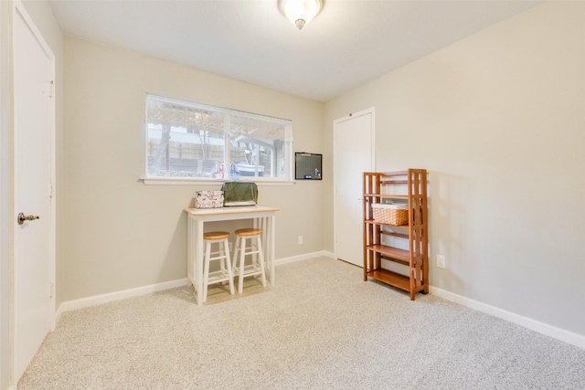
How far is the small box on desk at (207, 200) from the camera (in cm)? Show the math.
Edges: (194, 199), (224, 199)
Actual size ≈ 32.8 cm
Apparent size = 224 - 194 = 30 px
Focal length ≈ 240 px
Distance from the camera = focal length × actual size / apparent size = 240 × 32.8 / 30 = 262.4 cm
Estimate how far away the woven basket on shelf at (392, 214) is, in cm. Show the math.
Edges: (372, 215), (408, 215)
Actual size ≈ 37.3 cm
Apparent size = 408 - 372 = 36 px
Distance from the camera = focal length × actual size / apparent size = 240 × 37.3 / 36 = 248.7 cm
